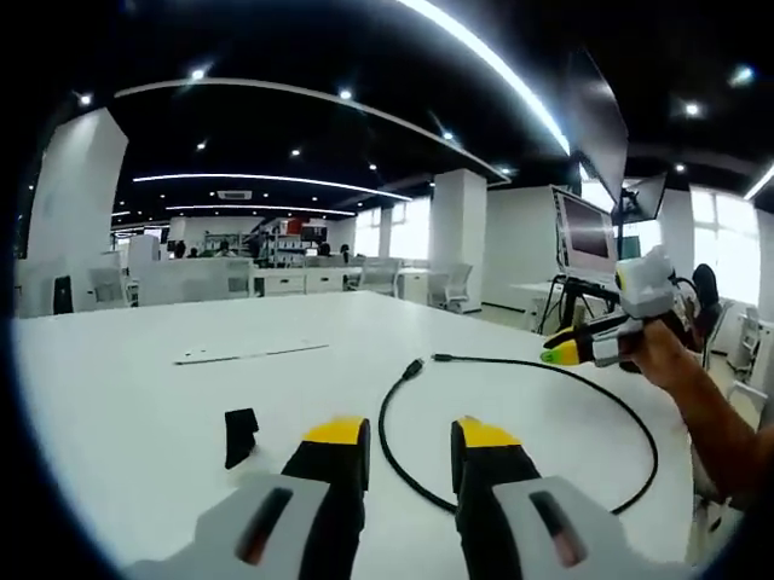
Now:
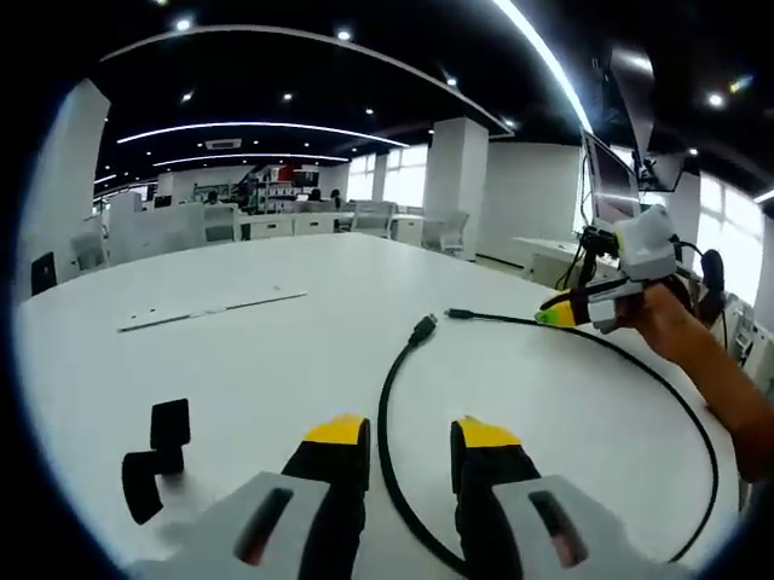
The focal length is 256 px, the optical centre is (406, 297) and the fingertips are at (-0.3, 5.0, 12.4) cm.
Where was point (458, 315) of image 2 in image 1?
[443, 359]
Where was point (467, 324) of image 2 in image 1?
[449, 364]
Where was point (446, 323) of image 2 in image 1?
[432, 364]
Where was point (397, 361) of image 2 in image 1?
[394, 389]
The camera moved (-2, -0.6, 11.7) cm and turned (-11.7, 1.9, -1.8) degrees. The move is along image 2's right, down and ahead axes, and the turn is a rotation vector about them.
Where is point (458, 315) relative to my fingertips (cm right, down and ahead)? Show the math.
Match in image 1: (443, 359)
Lens distortion: small
With the camera's turn undone = (443, 359) rotated by (11.7, -1.9, 1.8) degrees = (432, 306)
Disparity in x = 432 - 458 = -26 px
Pixels from centre = 432 - 406 = 26 px
Depth = (focal length * move right - pixels from centre * move ahead) / disparity = (256 * (-2) - 26 * 11.7) / (-26) = (-512 - 304.2) / (-26) = -816.2 / (-26) = 31.4 cm
Right of the camera ~ 6.6 cm
Down from the camera ~ 2.3 cm
From the fingertips = (right, down, depth) - fingertips = (6.6, 2.3, 31.4) - (-0.3, 5.0, 12.4) = (6.9, -2.7, 19.0) cm
Between the fingers? no
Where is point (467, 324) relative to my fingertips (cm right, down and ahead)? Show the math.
Match in image 1: (449, 364)
Lens distortion: small
With the camera's turn undone = (449, 364) rotated by (11.7, -1.9, 1.8) degrees = (438, 311)
Disparity in x = 438 - 467 = -29 px
Pixels from centre = 438 - 406 = 32 px
Depth = (focal length * move right - pixels from centre * move ahead) / disparity = (256 * (-2) - 32 * 11.7) / (-29) = (-512 - 374.4) / (-29) = -886.4 / (-29) = 30.6 cm
Right of the camera ~ 7.5 cm
Down from the camera ~ 3.3 cm
From the fingertips = (right, down, depth) - fingertips = (7.5, 3.3, 30.6) - (-0.3, 5.0, 12.4) = (7.8, -1.7, 18.2) cm
Between the fingers? no
